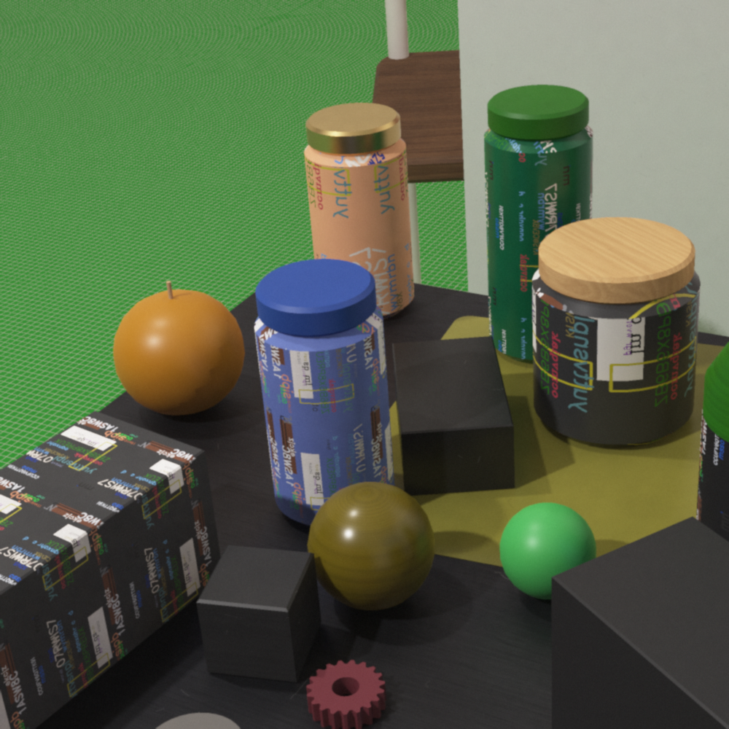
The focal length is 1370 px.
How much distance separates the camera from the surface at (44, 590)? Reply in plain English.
The distance from the camera to the surface at (44, 590) is 548 mm.
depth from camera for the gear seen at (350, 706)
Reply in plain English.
The camera sees the gear seen at (350, 706) at a depth of 550 mm.
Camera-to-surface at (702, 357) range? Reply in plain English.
In camera coordinates, the surface at (702, 357) has a depth of 795 mm.
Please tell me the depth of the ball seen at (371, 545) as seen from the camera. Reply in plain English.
The distance from the camera to the ball seen at (371, 545) is 582 mm.
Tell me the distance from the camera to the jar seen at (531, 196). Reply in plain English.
The distance between the lens and the jar seen at (531, 196) is 745 mm.
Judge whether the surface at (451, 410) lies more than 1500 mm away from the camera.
No
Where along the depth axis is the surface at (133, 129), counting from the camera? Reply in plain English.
From the viewpoint of this photo, the surface at (133, 129) is 3103 mm away.
